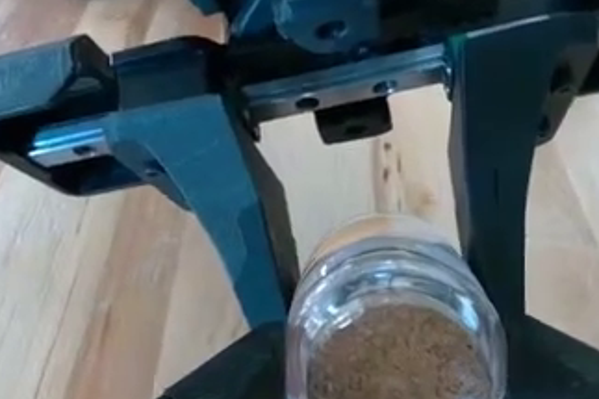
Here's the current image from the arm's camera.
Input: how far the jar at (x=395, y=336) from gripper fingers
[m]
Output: 0.015m
